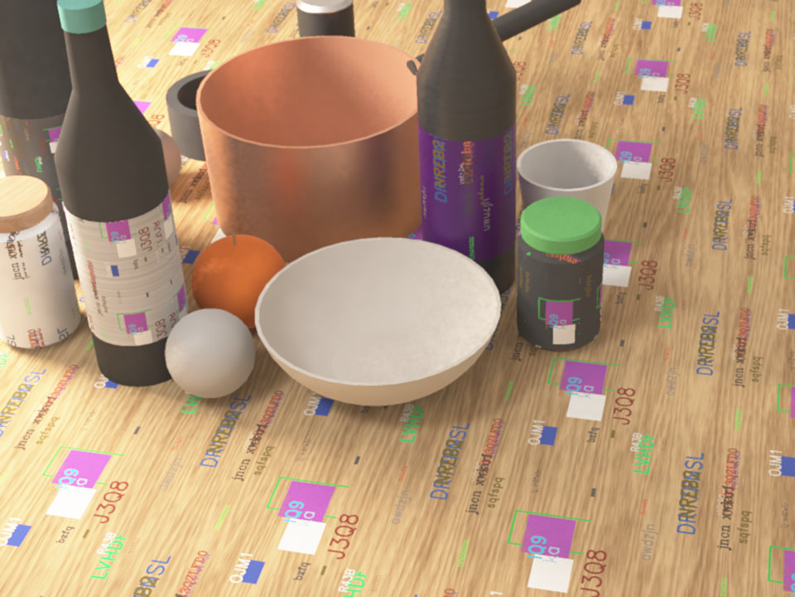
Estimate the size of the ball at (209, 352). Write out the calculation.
True size ≈ 6.5 cm
Edges: (178, 384), (241, 321)
Size in pixels = sqrt((241 - 178)^2 + (384 - 321)^2) = 89 px
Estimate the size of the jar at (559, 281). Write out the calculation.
True size ≈ 11.7 cm
Edges: (557, 351), (562, 197)
Size in pixels = sqrt((562 - 557)^2 + (351 - 197)^2) = 154 px
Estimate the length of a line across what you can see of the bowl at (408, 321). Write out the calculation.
True size ≈ 17.9 cm
Edges: (255, 321), (497, 321)
Size in pixels = 497 - 255 = 242 px
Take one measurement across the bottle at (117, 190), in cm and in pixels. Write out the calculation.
True size ≈ 7.4 cm
Edges: (63, 199), (168, 182)
Size in pixels = sqrt((168 - 63)^2 + (199 - 182)^2) = 106 px
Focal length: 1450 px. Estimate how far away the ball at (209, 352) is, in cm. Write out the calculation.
Depth = focal length * true size / size in pixels = 1450 * 6.5 / 89 = 105.9 cm
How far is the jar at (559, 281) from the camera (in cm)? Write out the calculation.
Depth = focal length * true size / size in pixels = 1450 * 11.7 / 154 = 110.2 cm
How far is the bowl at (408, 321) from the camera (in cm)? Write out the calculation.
Depth = focal length * true size / size in pixels = 1450 * 17.9 / 242 = 107.3 cm
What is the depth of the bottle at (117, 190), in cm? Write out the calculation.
Depth = focal length * true size / size in pixels = 1450 * 7.4 / 106 = 101.2 cm
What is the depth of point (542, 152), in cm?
120.8
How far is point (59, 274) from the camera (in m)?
1.122
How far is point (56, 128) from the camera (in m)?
1.141
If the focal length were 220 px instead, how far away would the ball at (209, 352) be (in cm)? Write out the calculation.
Depth = focal length * true size / size in pixels = 220 * 6.5 / 89 = 16.1 cm
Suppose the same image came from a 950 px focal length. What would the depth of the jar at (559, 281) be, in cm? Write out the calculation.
Depth = focal length * true size / size in pixels = 950 * 11.7 / 154 = 72.2 cm
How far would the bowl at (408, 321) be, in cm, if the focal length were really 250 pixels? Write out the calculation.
Depth = focal length * true size / size in pixels = 250 * 17.9 / 242 = 18.5 cm
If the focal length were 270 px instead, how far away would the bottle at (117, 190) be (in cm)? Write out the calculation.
Depth = focal length * true size / size in pixels = 270 * 7.4 / 106 = 18.8 cm
